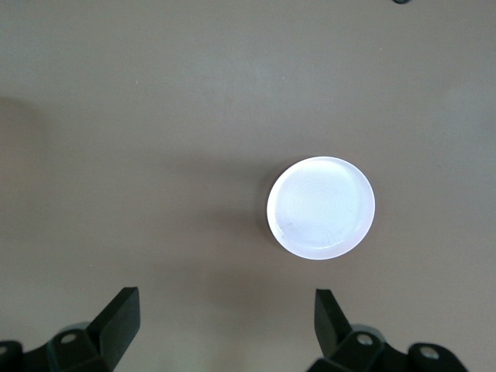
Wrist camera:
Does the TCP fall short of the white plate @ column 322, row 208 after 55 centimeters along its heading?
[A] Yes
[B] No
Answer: [B]
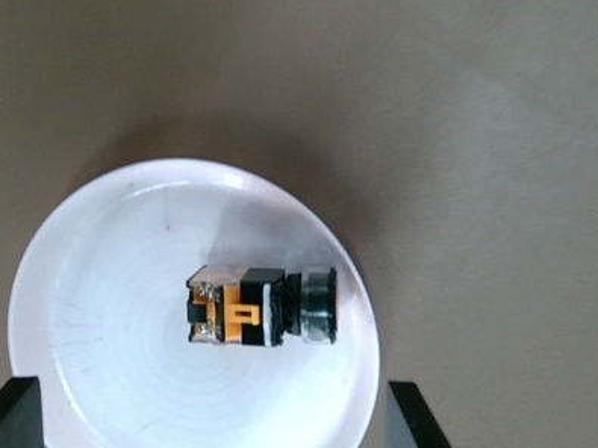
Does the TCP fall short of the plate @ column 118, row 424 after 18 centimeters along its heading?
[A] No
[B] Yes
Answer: [A]
